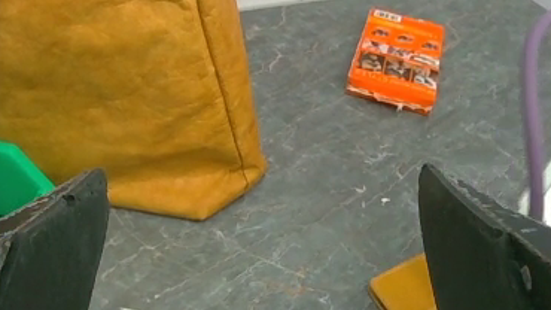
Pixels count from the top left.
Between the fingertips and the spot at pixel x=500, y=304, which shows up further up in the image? the fingertips
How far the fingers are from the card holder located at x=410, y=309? 13.1 inches
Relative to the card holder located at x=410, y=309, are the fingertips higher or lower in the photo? higher
